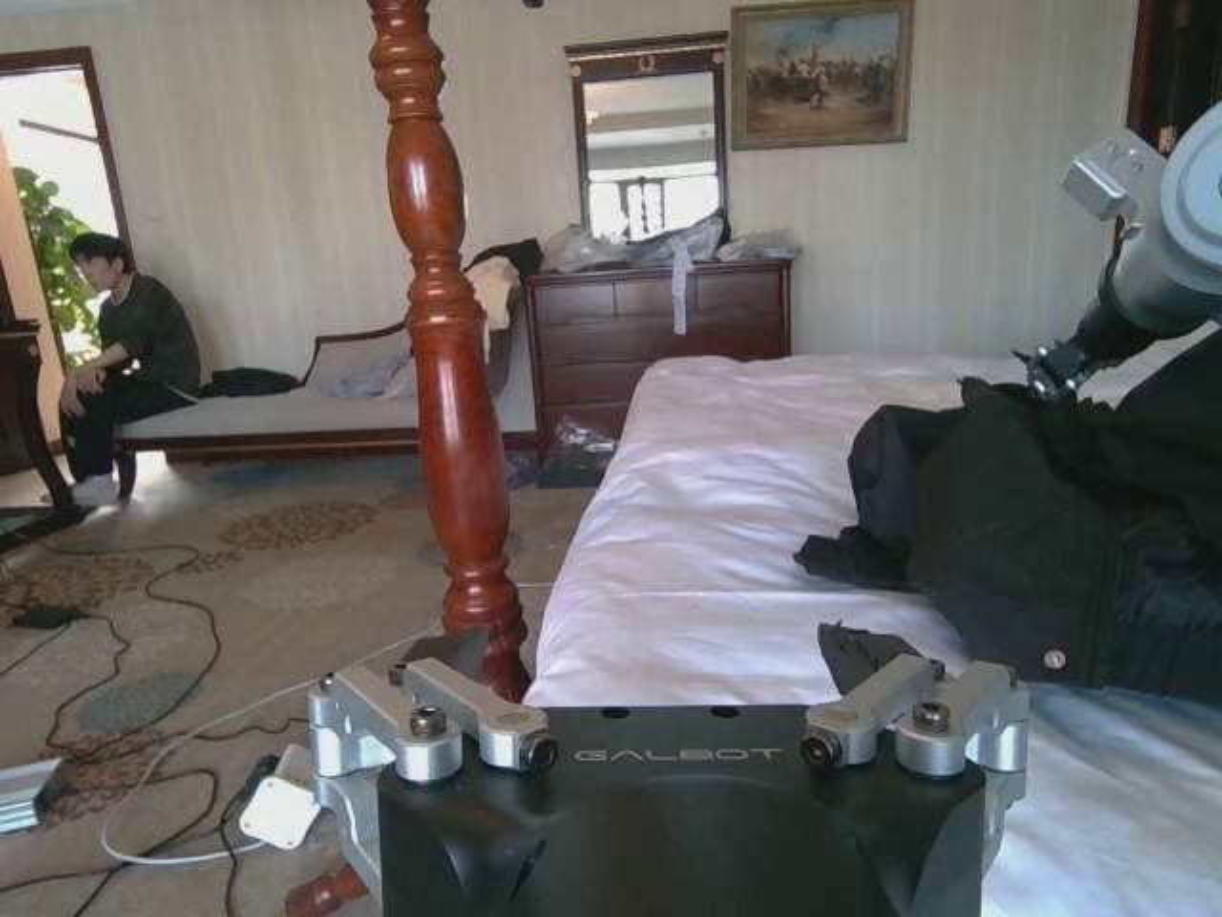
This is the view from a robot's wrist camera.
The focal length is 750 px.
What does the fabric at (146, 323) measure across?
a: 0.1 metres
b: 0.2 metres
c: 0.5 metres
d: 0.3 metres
d

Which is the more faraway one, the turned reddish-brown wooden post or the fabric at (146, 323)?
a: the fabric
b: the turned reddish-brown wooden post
a

